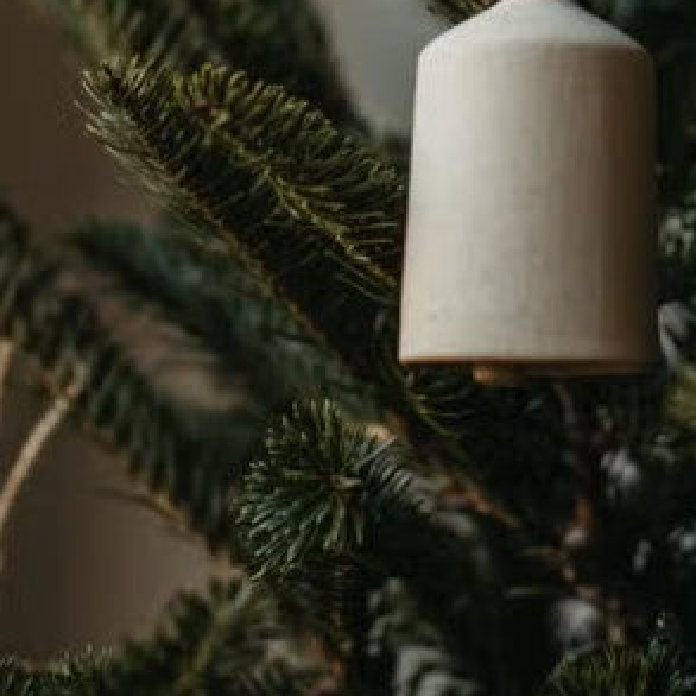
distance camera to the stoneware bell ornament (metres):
0.630
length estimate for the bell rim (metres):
0.049
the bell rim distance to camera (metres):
0.631
